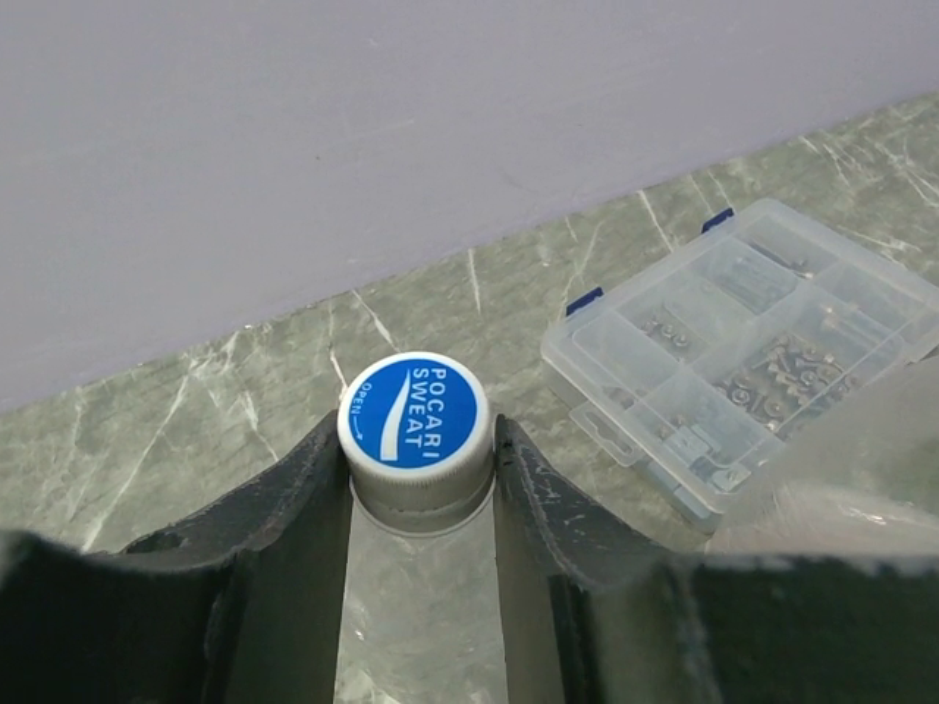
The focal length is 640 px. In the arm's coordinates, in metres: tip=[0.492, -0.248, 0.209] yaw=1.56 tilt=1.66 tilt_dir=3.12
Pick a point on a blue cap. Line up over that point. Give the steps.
Blue cap: pixel (415, 418)
Going straight down, the gripper lands at: (430, 430)
Gap right in the picture ~ 0.000 m
Gap up in the picture ~ -0.017 m
Picture right, in the arm's axes = (cos(yaw), sin(yaw)) = (cos(1.56), sin(1.56)) = (0.011, 1.000)
Picture up, in the arm's axes = (-sin(yaw), cos(yaw)) = (-1.000, 0.011)
Move = gap right * picture right + gap up * picture up = 0.000 * (0.011, 1.000) + (-0.017) * (-1.000, 0.011) = (0.017, 0.000) m
Target = tip + move = (0.492, -0.248) + (0.017, 0.000) = (0.509, -0.248) m
Distance to move = sqrt(0.017**2 + 0.000**2) = 0.017 m
Already lined up (within 0.02 m)? 0.017 < 0.02, so yes
